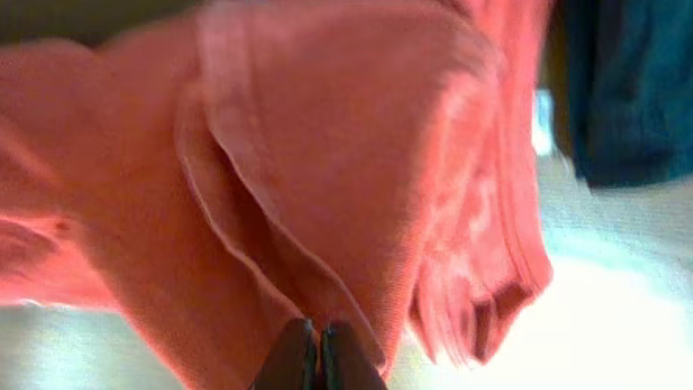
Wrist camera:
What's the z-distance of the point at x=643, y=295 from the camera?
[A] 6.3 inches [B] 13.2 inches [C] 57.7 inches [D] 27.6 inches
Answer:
B
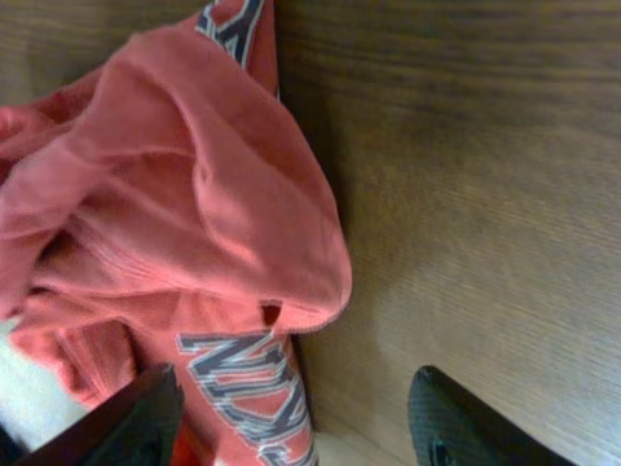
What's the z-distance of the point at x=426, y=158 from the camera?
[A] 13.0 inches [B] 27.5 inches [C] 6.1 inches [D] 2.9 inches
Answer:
C
